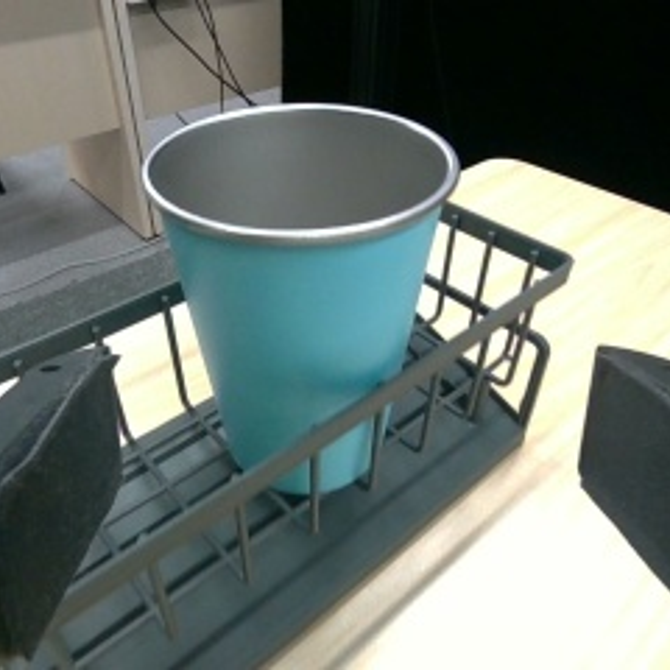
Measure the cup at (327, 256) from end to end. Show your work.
Physical size: about 9.6 cm
Opposite edges: (280, 108), (370, 389)
Apparent size = sqrt((370 - 280)^2 + (389 - 108)^2) = 295 px
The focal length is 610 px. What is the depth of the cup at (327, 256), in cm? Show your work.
Depth = focal length * physical size / apparent size = 610 * 9.6 / 295 = 19.9 cm
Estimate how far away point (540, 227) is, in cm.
44.9
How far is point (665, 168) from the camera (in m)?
0.962
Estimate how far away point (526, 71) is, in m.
1.096
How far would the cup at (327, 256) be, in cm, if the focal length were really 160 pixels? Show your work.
Depth = focal length * physical size / apparent size = 160 * 9.6 / 295 = 5.2 cm
